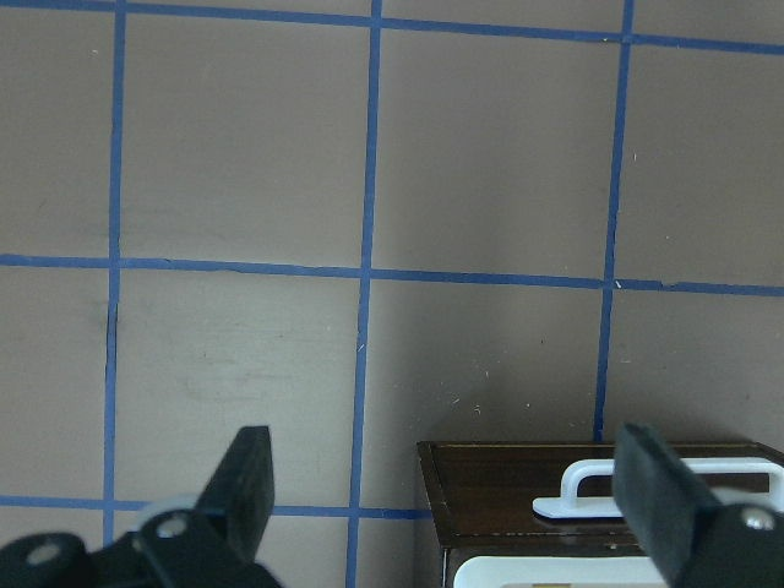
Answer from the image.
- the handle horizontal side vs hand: right
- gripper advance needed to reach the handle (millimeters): 213
